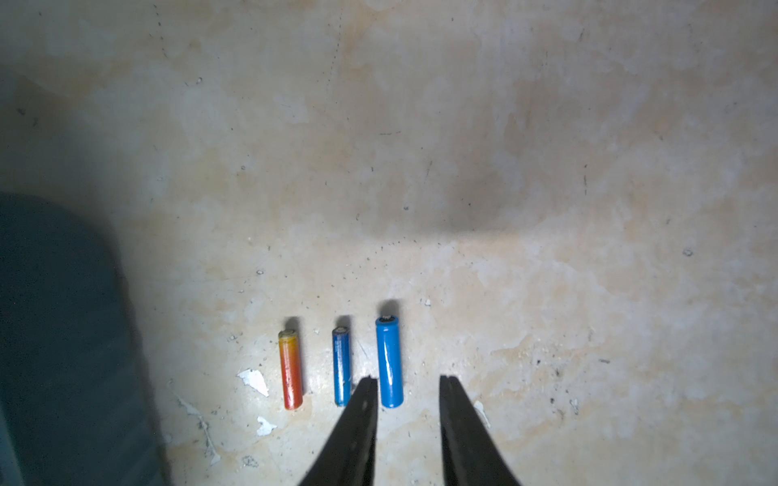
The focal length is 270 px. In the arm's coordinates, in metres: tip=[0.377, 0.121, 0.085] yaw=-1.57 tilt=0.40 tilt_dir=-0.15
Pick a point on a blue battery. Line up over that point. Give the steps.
Blue battery: at (387, 325)
Where the gripper would land: (390, 325)
Offset right in the image ≈ -0.002 m
Offset up in the image ≈ 0.000 m
Image right, in the arm's axes = (cos(yaw), sin(yaw)) = (cos(-1.57), sin(-1.57)) = (0.001, -1.000)
Image up, in the arm's axes = (-sin(yaw), cos(yaw)) = (1.000, 0.001)
Move = offset right × image right + offset up × image up = -0.002 × (0.001, -1.000) + 0.000 × (1.000, 0.001) = (0.000, 0.002) m
Target = tip + move = (0.377, 0.121) + (0.000, 0.002) = (0.377, 0.123) m
Length of the move = √(0.000² + 0.002²) = 0.002 m
Already lined up (within 0.02 m)? 0.002 < 0.02, so yes
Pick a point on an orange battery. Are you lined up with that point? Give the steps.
Orange battery: at (287, 336)
Where the gripper would land: (390, 325)
Offset right in the image ≈ -0.059 m
Offset up in the image ≈ -0.006 m
Image right, in the arm's axes = (cos(yaw), sin(yaw)) = (cos(-1.57), sin(-1.57)) = (0.001, -1.000)
Image up, in the arm's axes = (-sin(yaw), cos(yaw)) = (1.000, 0.001)
Move = offset right × image right + offset up × image up = -0.059 × (0.001, -1.000) + (-0.006) × (1.000, 0.001) = (-0.006, 0.059) m
Target = tip + move = (0.377, 0.121) + (-0.006, 0.059) = (0.371, 0.180) m
Length of the move = √((-0.006)² + 0.059²) = 0.059 m
Lined up (within 0.02 m)? 0.059 ≥ 0.02, so no
